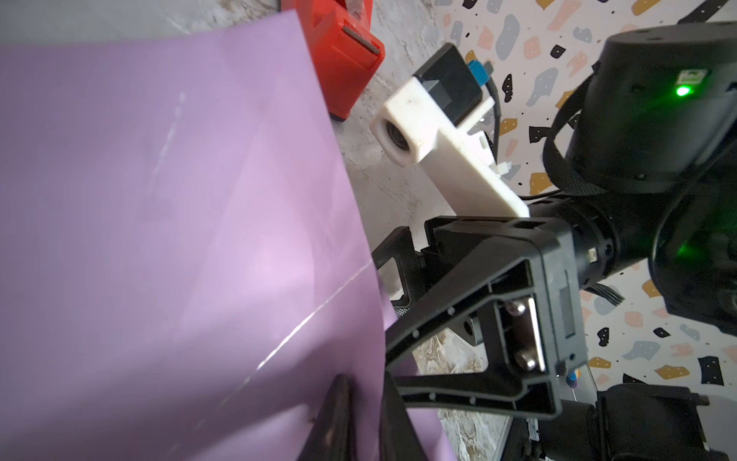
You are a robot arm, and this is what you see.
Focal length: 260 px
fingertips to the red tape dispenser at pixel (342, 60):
19 centimetres.
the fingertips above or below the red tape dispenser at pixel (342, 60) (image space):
Below.
